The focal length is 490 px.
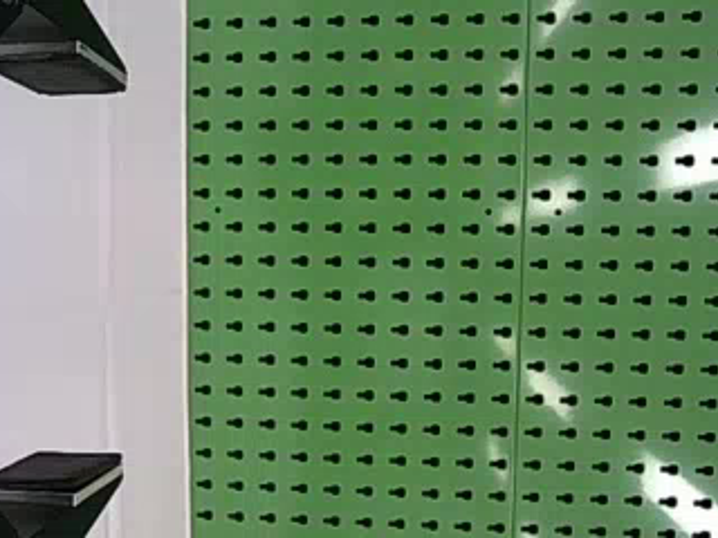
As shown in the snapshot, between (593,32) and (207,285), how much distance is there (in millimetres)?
669

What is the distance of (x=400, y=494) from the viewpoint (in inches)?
28.83

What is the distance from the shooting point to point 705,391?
0.69 m

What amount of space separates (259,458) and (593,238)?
596mm

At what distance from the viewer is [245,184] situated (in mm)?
724

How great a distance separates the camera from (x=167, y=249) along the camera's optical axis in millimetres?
683

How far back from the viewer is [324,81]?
0.71m

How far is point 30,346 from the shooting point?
42.0 centimetres

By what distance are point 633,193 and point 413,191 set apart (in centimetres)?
31.3

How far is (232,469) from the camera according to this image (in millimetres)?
745

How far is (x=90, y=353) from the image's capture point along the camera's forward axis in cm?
50.3

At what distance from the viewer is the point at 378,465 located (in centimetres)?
72.9

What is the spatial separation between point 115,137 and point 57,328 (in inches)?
10.10

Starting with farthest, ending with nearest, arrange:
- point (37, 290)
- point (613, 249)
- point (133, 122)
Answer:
point (613, 249) > point (133, 122) > point (37, 290)

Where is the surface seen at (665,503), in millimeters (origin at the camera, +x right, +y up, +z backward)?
(455, -349, -706)

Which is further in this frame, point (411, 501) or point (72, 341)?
point (411, 501)

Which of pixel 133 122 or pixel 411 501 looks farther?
pixel 411 501

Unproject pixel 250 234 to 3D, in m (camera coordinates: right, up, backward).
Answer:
(-0.163, 0.052, -0.727)

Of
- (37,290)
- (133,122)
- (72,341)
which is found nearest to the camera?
(37,290)

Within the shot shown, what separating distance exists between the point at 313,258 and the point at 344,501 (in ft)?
1.23

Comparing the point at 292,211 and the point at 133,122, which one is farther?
the point at 292,211

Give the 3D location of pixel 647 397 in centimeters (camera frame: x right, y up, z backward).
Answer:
(42.1, -18.9, -69.8)

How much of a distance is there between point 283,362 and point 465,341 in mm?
273
